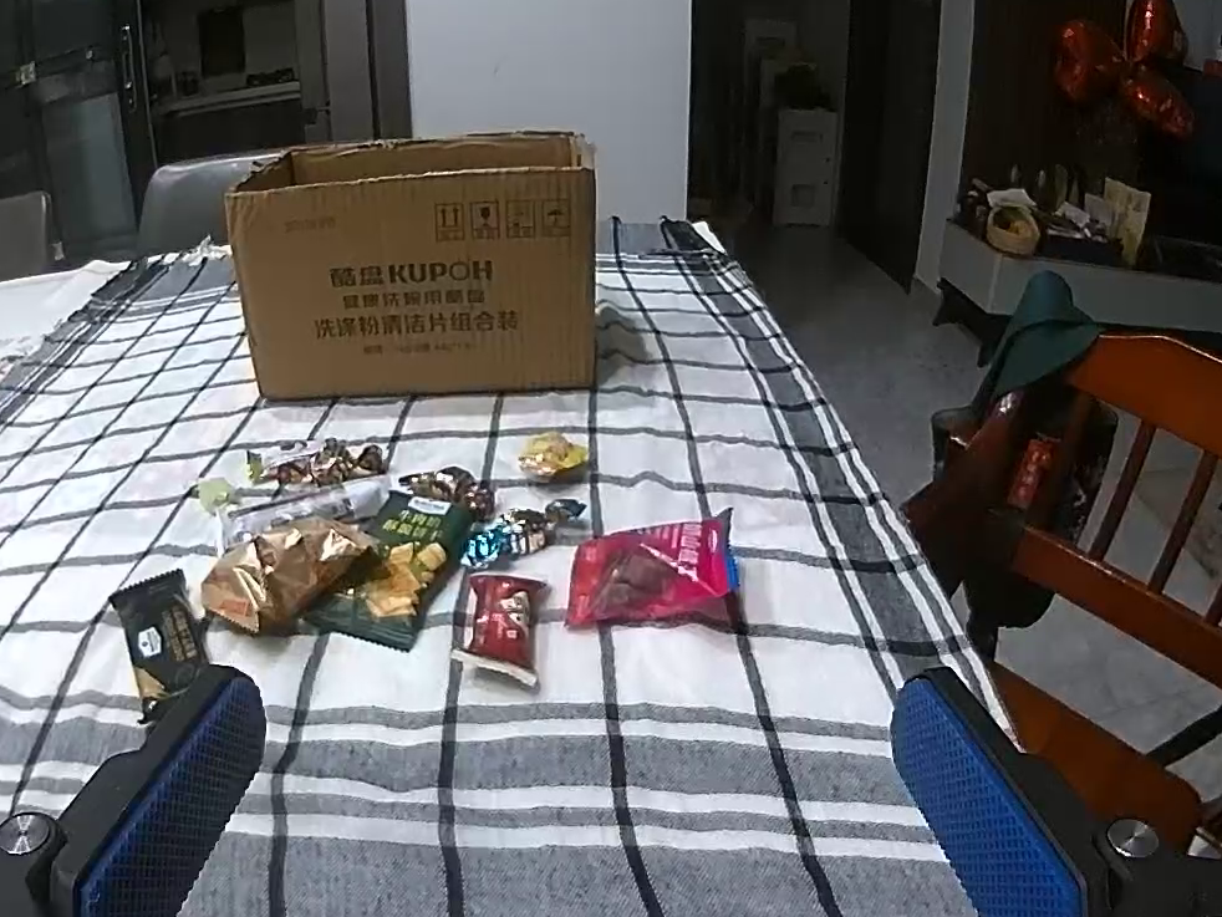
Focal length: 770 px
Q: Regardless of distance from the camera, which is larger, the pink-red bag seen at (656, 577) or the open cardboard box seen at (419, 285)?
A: The open cardboard box
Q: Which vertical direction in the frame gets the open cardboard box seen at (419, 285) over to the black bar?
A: Down
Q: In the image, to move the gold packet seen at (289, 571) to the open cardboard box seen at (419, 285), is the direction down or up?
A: Up
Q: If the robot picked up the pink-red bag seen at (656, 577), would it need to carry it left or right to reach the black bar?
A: Left
